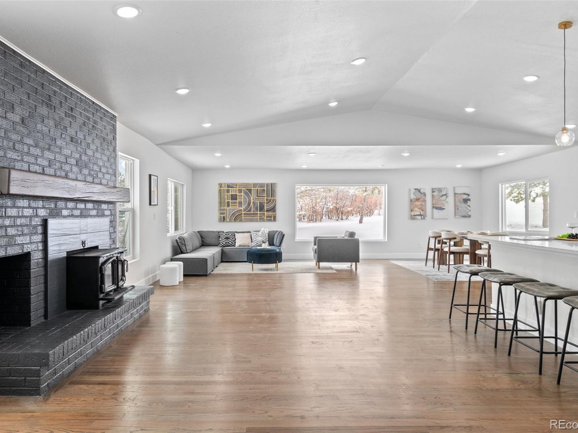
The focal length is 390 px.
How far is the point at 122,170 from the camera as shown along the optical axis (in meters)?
5.60

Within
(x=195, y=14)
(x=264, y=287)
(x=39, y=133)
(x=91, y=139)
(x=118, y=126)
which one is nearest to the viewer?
(x=195, y=14)

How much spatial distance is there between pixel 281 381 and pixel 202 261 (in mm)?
5026

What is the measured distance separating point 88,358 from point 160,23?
2678mm

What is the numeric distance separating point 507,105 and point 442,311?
3.16m

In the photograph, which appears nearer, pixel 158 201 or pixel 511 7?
pixel 511 7

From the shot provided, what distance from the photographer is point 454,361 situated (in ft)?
10.4

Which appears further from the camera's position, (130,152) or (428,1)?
(130,152)

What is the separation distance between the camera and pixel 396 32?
373 cm

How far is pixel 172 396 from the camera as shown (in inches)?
101

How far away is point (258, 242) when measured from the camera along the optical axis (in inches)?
383

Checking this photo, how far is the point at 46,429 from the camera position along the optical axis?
2.19 m

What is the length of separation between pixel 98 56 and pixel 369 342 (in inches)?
136

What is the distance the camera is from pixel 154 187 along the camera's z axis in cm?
666

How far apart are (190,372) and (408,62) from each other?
13.3 ft

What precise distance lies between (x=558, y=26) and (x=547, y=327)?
275cm

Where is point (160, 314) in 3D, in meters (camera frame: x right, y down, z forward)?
(-1.54, 1.18, 4.66)

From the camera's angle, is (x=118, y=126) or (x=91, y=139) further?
(x=118, y=126)

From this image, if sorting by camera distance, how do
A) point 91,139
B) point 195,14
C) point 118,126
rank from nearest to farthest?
point 195,14, point 91,139, point 118,126

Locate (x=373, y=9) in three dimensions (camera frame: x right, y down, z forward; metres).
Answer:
(0.68, -1.68, 3.15)

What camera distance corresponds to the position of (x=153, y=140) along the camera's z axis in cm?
644

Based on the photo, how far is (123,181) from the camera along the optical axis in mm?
5621

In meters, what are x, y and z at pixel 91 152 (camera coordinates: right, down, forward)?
(-2.16, -0.70, 4.26)
